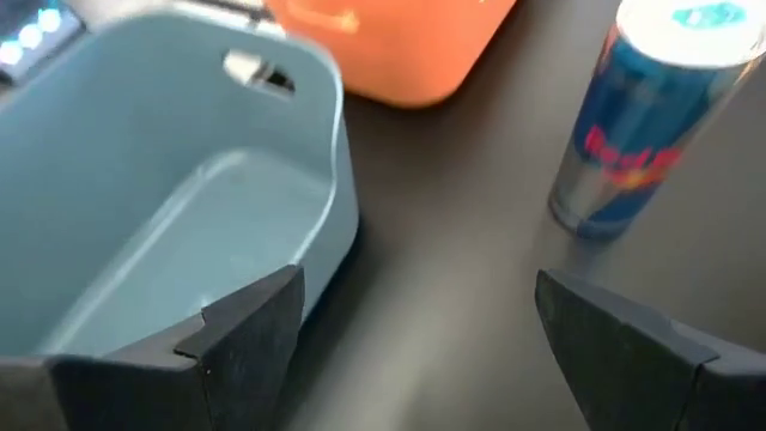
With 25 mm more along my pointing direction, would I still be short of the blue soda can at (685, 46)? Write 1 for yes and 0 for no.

1

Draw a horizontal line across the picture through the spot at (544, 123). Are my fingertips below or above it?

below

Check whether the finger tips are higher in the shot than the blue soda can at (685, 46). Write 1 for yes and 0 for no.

0

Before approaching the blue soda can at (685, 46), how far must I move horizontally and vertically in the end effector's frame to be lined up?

right: 9.7 cm / up: 6.7 cm

